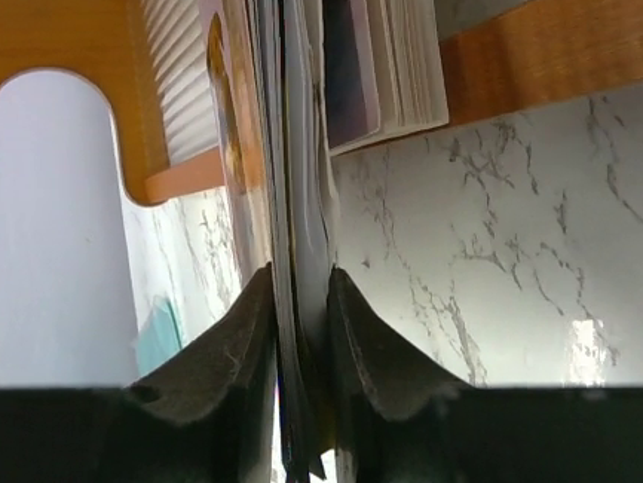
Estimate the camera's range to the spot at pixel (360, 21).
approximately 4.7 inches
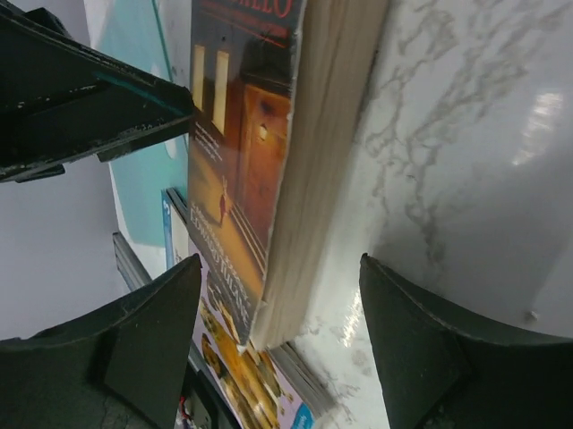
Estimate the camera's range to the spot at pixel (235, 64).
approximately 6.2 inches
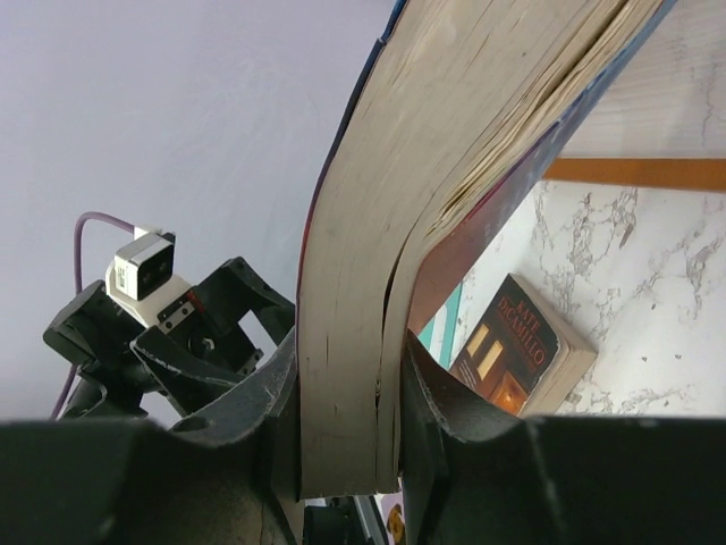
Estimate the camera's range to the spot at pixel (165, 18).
approximately 25.0 inches
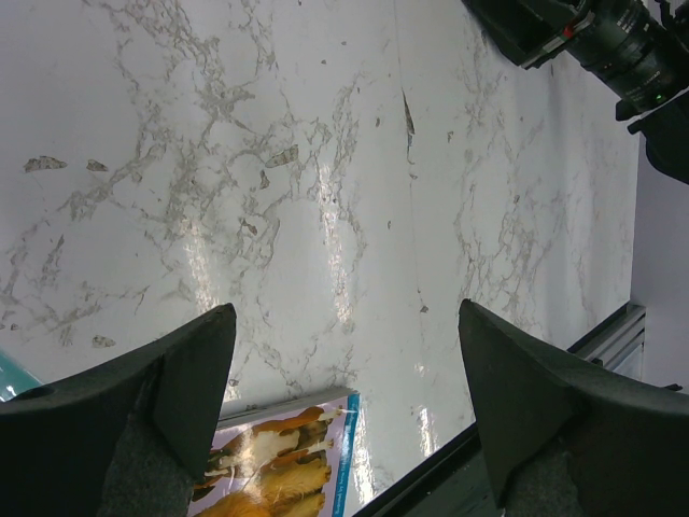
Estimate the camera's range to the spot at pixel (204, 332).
approximately 4.6 inches
